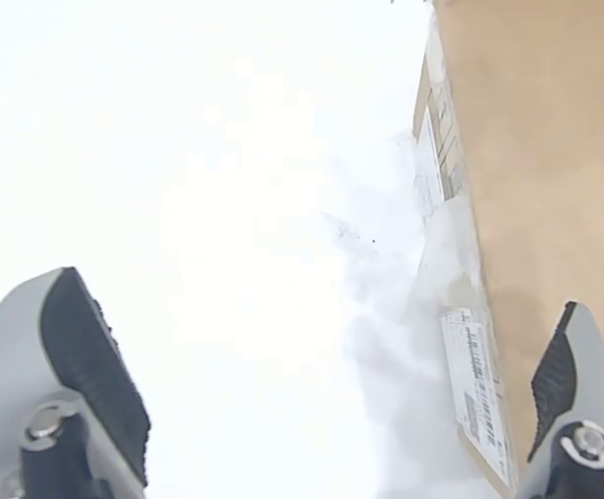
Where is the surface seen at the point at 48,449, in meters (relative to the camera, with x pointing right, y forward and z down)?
(-0.042, 0.077, 0.033)

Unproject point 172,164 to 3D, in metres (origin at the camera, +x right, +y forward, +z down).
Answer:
(-0.103, 0.387, -0.068)

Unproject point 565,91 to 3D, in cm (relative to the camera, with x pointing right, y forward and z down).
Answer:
(10.9, 19.1, -6.6)

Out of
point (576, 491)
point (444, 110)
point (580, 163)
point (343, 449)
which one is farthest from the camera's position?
point (343, 449)

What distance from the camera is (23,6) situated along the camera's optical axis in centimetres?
42.3

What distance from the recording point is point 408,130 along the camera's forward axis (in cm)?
36.4

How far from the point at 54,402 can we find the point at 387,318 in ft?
0.936

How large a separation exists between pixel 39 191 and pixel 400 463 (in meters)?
0.362

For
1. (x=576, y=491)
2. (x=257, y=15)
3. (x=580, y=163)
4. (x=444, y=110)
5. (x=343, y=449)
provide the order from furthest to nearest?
(x=257, y=15), (x=343, y=449), (x=444, y=110), (x=580, y=163), (x=576, y=491)

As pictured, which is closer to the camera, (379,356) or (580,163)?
(580,163)

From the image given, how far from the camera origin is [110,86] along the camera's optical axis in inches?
15.85

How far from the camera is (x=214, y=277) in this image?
1.217ft

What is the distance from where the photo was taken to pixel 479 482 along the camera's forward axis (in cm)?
32.3

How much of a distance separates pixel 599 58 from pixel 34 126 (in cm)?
41.1

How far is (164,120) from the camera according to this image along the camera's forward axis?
0.392 meters

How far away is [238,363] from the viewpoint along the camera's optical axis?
360 millimetres

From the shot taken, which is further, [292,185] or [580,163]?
[292,185]

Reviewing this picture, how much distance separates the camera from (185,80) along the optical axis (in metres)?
0.394

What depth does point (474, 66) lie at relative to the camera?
19.7 centimetres

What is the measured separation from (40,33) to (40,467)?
0.446 metres

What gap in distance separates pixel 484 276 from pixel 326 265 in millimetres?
181

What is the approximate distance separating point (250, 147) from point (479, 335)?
9.48 inches

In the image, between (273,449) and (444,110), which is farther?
(273,449)
